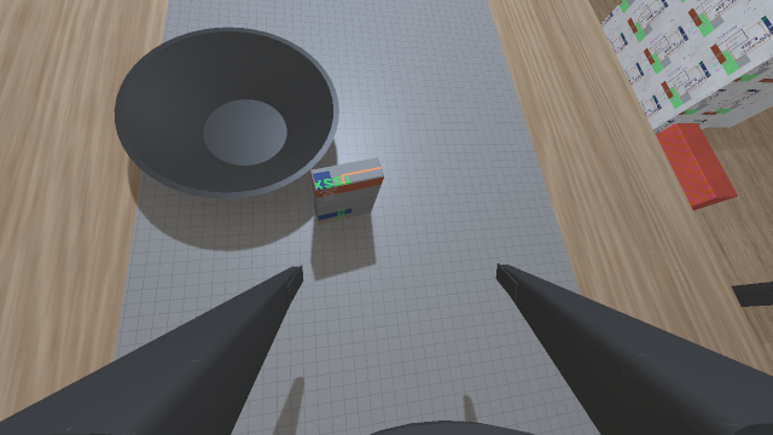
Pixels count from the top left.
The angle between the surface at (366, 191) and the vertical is 0°.
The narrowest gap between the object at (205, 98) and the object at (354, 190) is 0.5 in.
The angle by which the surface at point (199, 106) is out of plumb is 50°.
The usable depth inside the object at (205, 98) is 1.4 in.
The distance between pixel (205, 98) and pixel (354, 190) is 6.7 in.
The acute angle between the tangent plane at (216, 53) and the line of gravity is 49°.
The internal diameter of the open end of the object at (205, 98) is 6.0 in.
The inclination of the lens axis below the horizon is 68°.
